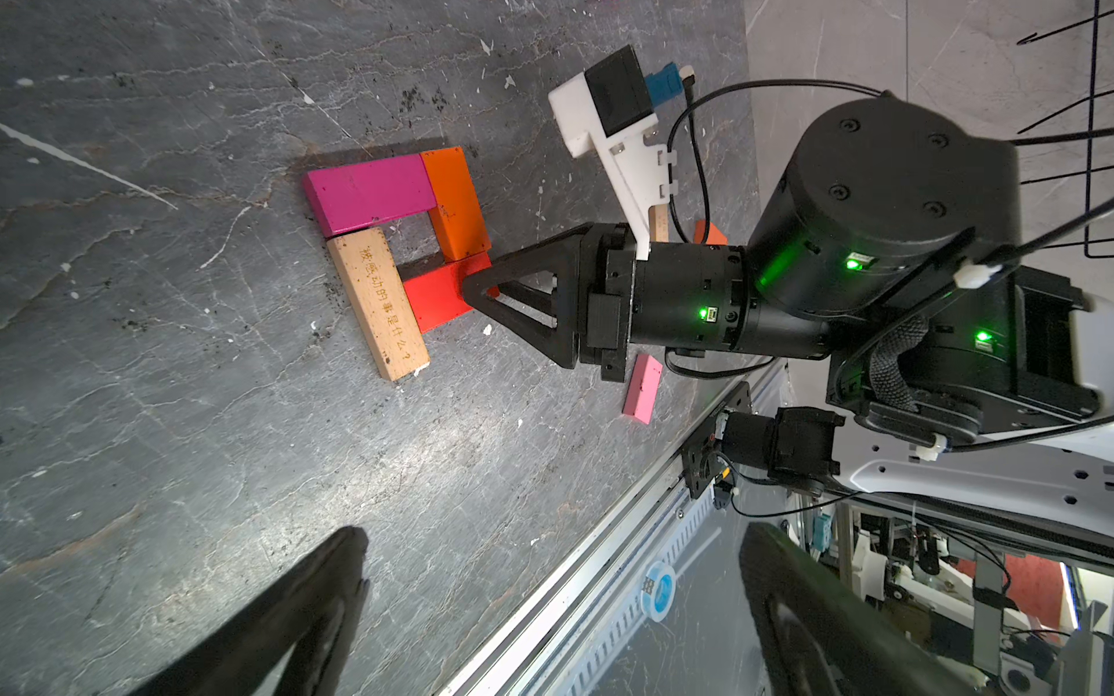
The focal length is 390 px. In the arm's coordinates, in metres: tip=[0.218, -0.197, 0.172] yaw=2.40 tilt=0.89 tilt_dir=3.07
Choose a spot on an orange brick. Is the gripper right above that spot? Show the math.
Orange brick: at (458, 221)
Going straight down, the gripper lands at: (349, 441)
Error right in the image ≈ 0.054 m
Error up in the image ≈ 0.120 m
Image right, in the arm's axes = (cos(yaw), sin(yaw)) = (cos(2.40), sin(2.40)) = (-0.737, 0.675)
Image up, in the arm's axes = (-sin(yaw), cos(yaw)) = (-0.675, -0.737)
Move = error right * image right + error up * image up = 0.054 * (-0.737, 0.675) + 0.120 * (-0.675, -0.737) = (-0.121, -0.052) m
Goal = tip + move = (0.218, -0.197) + (-0.121, -0.052) = (0.097, -0.249) m
Distance to move = sqrt((-0.121)^2 + (-0.052)^2) = 0.132 m
Lined up (within 0.02 m)? 0.132 >= 0.02, so no
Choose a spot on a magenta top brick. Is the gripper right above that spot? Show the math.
Magenta top brick: at (377, 192)
Going straight down, the gripper lands at: (349, 441)
Error right in the image ≈ 0.005 m
Error up in the image ≈ 0.124 m
Image right, in the arm's axes = (cos(yaw), sin(yaw)) = (cos(2.40), sin(2.40)) = (-0.737, 0.675)
Image up, in the arm's axes = (-sin(yaw), cos(yaw)) = (-0.675, -0.737)
Move = error right * image right + error up * image up = 0.005 * (-0.737, 0.675) + 0.124 * (-0.675, -0.737) = (-0.087, -0.088) m
Goal = tip + move = (0.218, -0.197) + (-0.087, -0.088) = (0.131, -0.285) m
Distance to move = sqrt((-0.087)^2 + (-0.088)^2) = 0.124 m
Lined up (within 0.02 m)? 0.124 >= 0.02, so no
